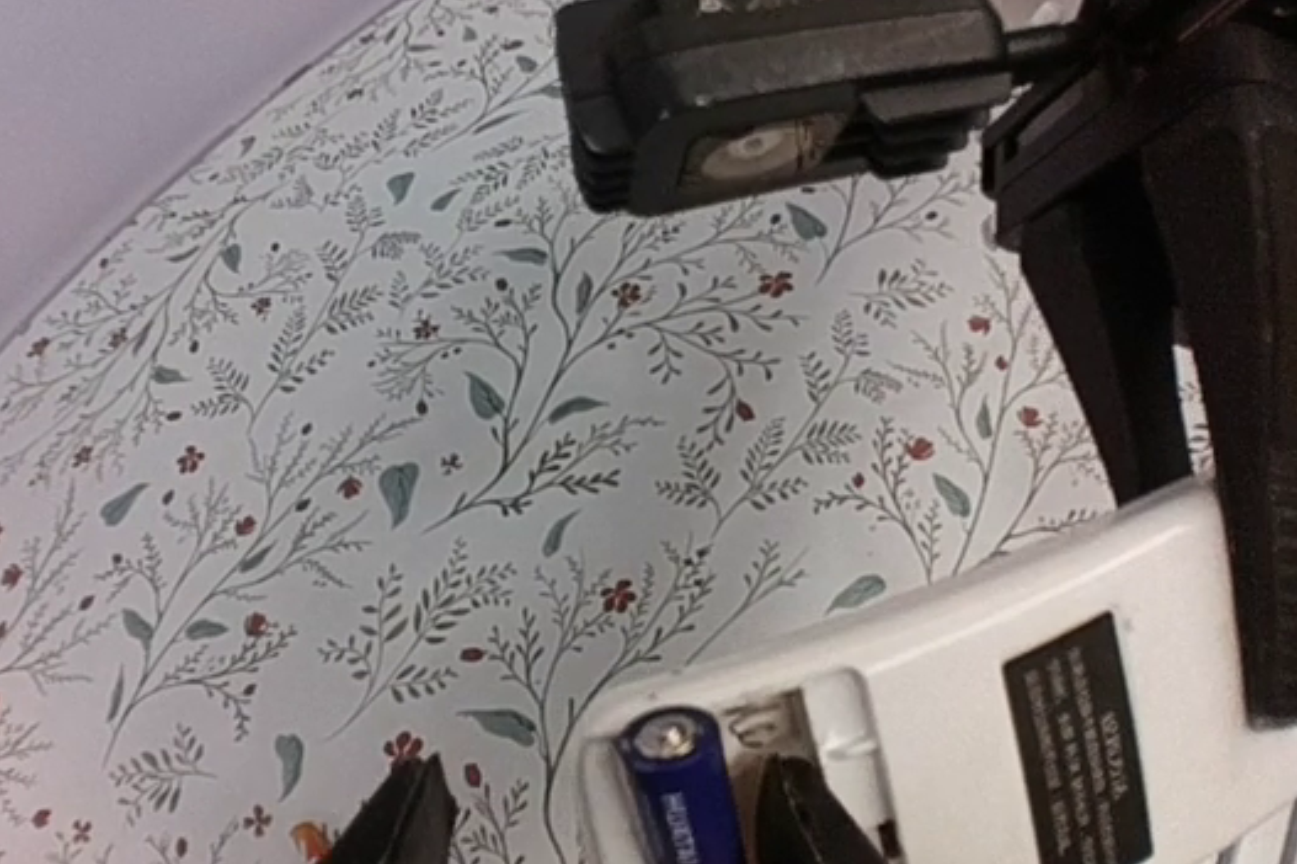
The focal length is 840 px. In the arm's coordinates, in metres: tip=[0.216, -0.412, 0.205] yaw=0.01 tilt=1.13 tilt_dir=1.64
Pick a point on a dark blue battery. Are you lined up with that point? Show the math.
Dark blue battery: pixel (670, 749)
Where the gripper would land if it went straight down: (603, 803)
Error right in the image ≈ 0.009 m
Error up in the image ≈ 0.002 m
Image right, in the arm's axes = (cos(yaw), sin(yaw)) = (cos(0.01), sin(0.01)) = (1.000, 0.010)
Image up, in the arm's axes = (-sin(yaw), cos(yaw)) = (-0.010, 1.000)
Move = error right × image right + error up × image up = 0.009 × (1.000, 0.010) + 0.002 × (-0.010, 1.000) = (0.009, 0.002) m
Goal = tip + move = (0.216, -0.412) + (0.009, 0.002) = (0.225, -0.410) m
Length of the move = √(0.009² + 0.002²) = 0.009 m
Lined up (within 0.02 m)? 0.009 < 0.02, so yes
